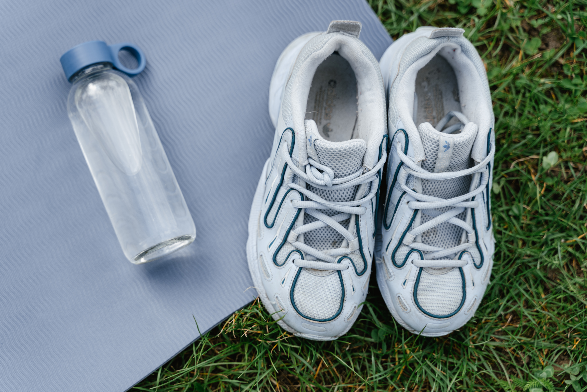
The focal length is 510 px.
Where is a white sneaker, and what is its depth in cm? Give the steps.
Position in the image: (319, 183)
Edges: (305, 335), (335, 20)
Apparent span = √((335 - 305)² + (335 - 20)²) = 316 px
Physical span ≈ 27.0 cm
Depth = focal length · physical span / apparent span = 510 · 27.0 / 316 = 43.6 cm
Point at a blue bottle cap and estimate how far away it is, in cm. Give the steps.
Position in the image: (100, 56)
Edges: (60, 58), (144, 56)
Apparent span = √((144 - 60)² + (58 - 56)²) = 84 px
Physical span ≈ 7.3 cm
Depth = focal length · physical span / apparent span = 510 · 7.3 / 84 = 44.3 cm
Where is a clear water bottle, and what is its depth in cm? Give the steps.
Position in the image: (125, 151)
Edges: (85, 44), (162, 255)
Apparent span = √((162 - 85)² + (255 - 44)²) = 225 px
Physical span ≈ 20.7 cm
Depth = focal length · physical span / apparent span = 510 · 20.7 / 225 = 46.9 cm
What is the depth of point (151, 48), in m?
0.49
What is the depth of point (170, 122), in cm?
48.8
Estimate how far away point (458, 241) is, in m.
0.45
